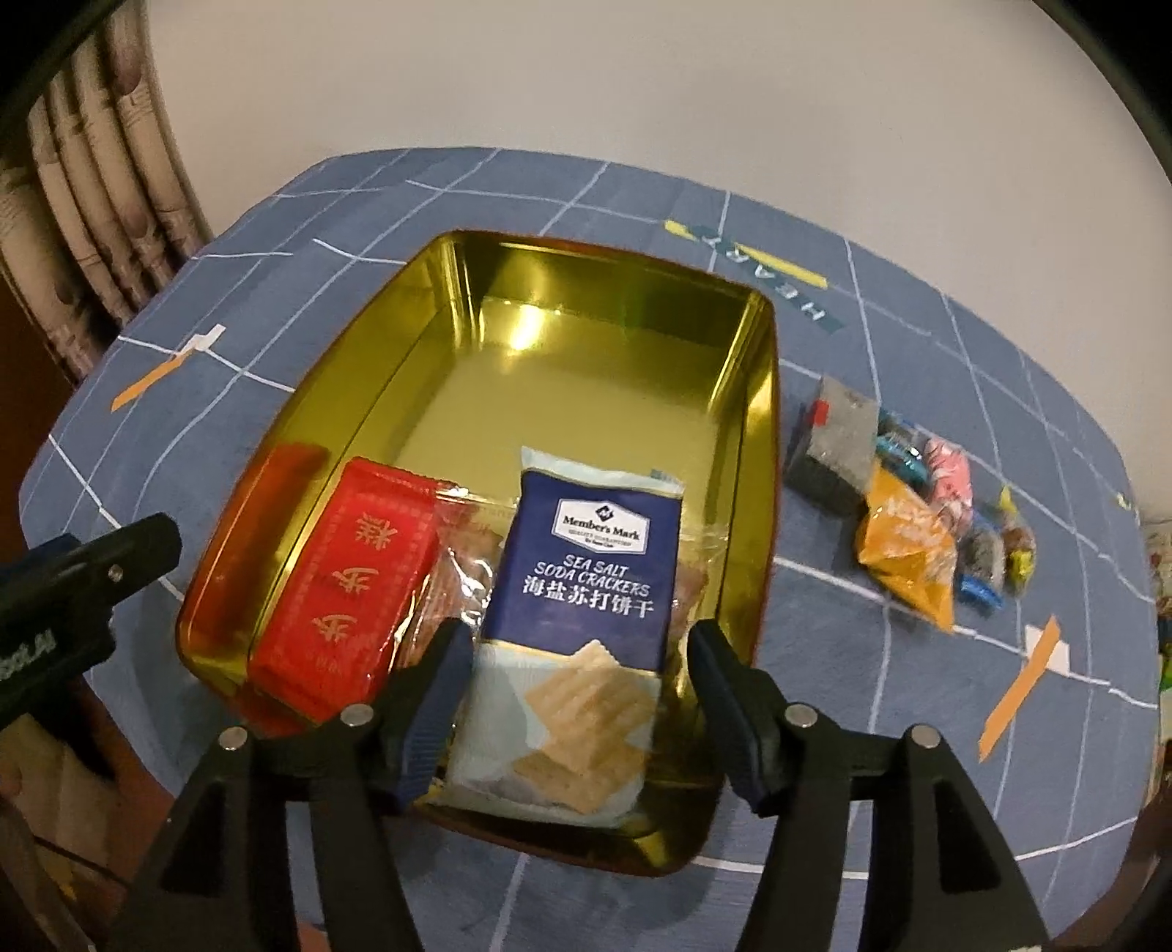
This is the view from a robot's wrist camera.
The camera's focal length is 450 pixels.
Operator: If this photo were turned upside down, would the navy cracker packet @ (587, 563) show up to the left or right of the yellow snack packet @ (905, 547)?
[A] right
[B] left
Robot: A
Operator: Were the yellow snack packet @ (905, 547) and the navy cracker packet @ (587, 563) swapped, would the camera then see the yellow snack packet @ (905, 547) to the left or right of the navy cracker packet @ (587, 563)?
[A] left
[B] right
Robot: A
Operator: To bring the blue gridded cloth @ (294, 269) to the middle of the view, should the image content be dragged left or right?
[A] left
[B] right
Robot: B
